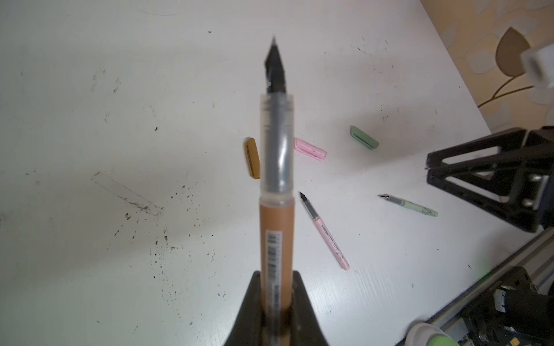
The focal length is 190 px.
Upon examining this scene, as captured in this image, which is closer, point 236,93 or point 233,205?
point 233,205

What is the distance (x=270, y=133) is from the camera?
0.200 ft

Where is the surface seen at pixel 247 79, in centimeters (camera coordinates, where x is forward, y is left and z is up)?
(32.8, 5.1, 14.7)

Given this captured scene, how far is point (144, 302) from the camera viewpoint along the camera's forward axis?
0.21 meters

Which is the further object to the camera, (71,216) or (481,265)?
(481,265)

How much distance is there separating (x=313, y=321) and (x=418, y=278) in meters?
0.36

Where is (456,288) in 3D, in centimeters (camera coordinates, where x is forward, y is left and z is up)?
(33.4, -31.0, -18.8)

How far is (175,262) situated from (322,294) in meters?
0.20

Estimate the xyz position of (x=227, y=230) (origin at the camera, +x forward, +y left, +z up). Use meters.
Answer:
(0.256, 0.065, -0.072)

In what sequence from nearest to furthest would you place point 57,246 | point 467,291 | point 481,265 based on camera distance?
1. point 57,246
2. point 467,291
3. point 481,265

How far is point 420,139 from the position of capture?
16.20 inches

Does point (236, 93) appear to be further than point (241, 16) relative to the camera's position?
No

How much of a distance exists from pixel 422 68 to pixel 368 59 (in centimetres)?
17.1

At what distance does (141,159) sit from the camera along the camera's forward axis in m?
0.25

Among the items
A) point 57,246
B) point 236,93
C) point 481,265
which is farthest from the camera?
point 481,265

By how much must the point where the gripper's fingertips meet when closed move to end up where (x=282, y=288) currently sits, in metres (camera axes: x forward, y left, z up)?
(-0.026, -0.003, 0.013)

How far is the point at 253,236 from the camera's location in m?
0.26

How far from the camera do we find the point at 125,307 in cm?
20.6

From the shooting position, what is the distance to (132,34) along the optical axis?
292mm

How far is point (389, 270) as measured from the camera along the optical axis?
0.31 meters

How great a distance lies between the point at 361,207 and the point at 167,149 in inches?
12.15

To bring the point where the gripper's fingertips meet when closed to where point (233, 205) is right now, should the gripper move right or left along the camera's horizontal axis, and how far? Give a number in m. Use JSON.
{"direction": "left", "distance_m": 0.059}

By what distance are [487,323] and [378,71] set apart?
0.47m

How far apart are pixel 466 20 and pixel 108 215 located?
3.024 feet

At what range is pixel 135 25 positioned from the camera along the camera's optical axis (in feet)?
0.98

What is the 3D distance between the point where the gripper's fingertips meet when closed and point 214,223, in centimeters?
17.9

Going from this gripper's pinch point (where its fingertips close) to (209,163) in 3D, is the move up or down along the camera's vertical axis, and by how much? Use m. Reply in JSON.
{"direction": "up", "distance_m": 0.063}
